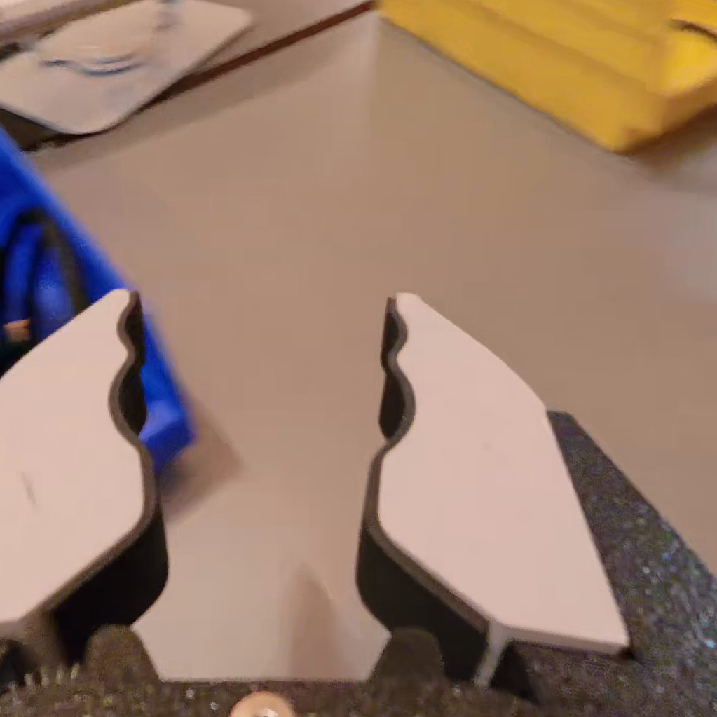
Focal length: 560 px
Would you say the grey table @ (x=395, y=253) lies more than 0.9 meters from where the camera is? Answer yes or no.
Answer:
no
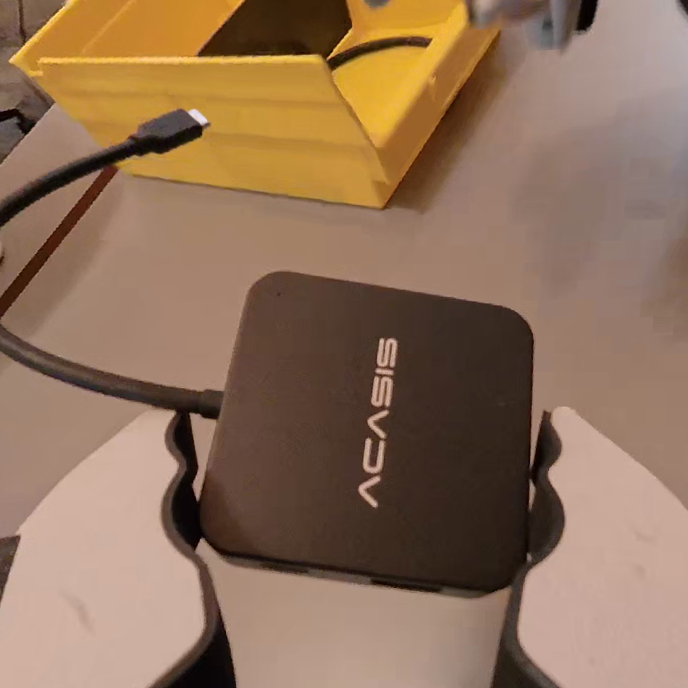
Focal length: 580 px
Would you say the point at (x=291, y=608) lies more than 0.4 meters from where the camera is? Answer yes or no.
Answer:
no
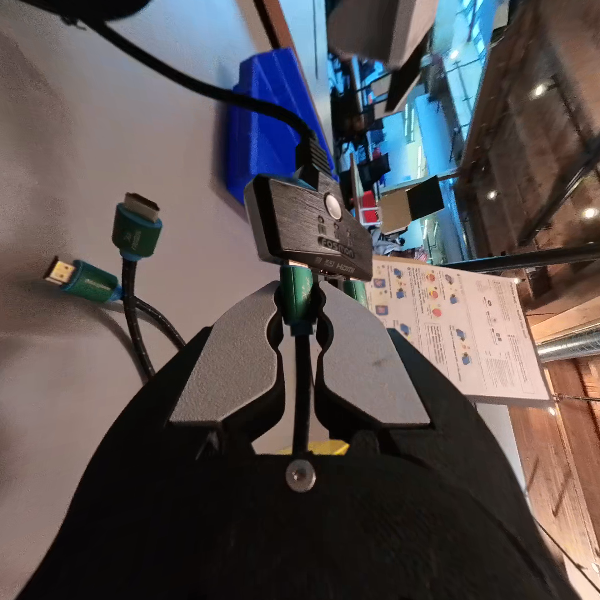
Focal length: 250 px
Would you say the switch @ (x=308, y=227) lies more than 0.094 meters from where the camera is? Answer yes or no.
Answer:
yes
